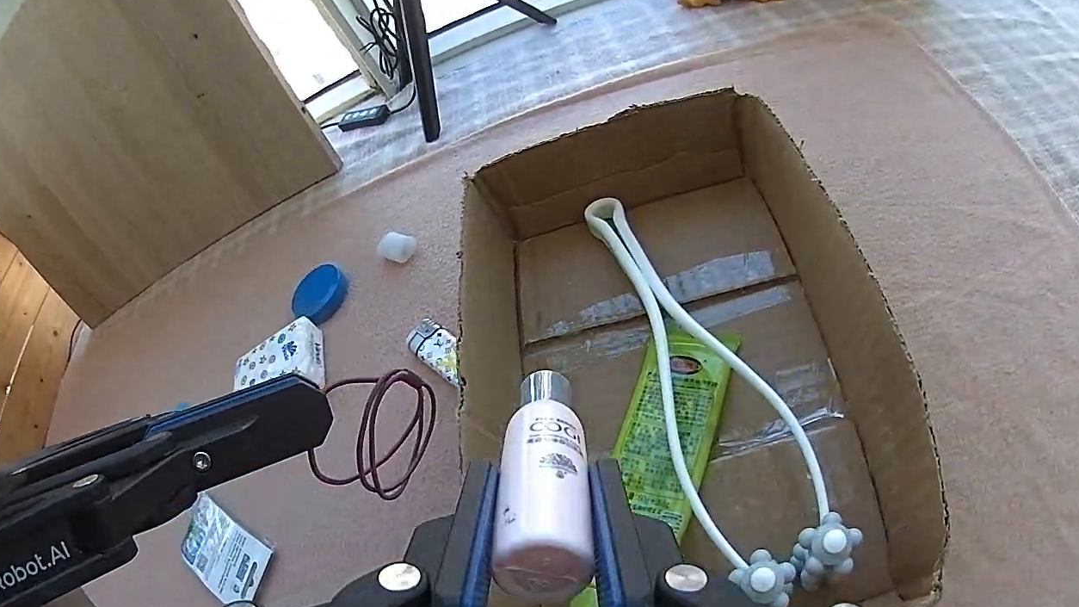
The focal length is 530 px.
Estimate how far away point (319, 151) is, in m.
0.46
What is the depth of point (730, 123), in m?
0.26
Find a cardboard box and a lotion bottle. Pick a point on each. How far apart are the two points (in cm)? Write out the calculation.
Cardboard box: pixel (732, 213), depth ≈ 27.7 cm
Lotion bottle: pixel (540, 555), depth ≈ 9.2 cm
Gap in the image plane ≈ 15.2 cm
Depth gap = 27.7 − 9.2 = 18.5 cm
Straight-line distance = √(gap in the image plane² + depth gap²) = √(15.2² + 18.5²) = 23.9 cm
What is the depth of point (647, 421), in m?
0.23
